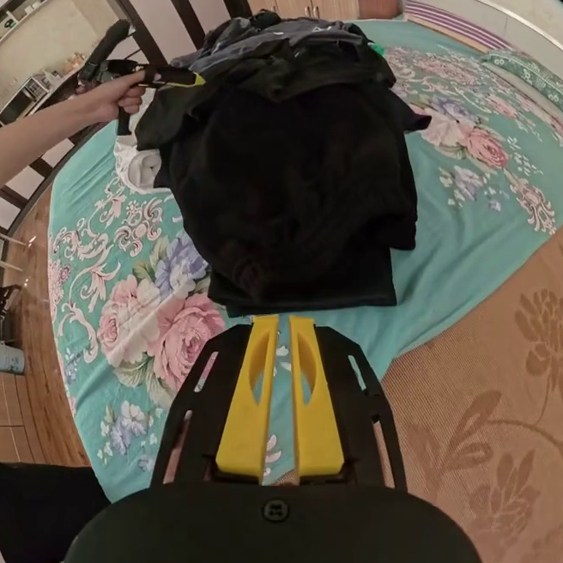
Relative to the camera, the point at (208, 195) sits at a depth of 0.444 m.
The camera is separated from the point at (284, 420) by 0.323 m.
In camera coordinates, the point at (390, 275) has a depth of 0.384 m.
The camera sees the point at (419, 343) at a depth of 0.352 m.
A straight line from the point at (419, 343) to the point at (208, 195) would be 0.466 m long.
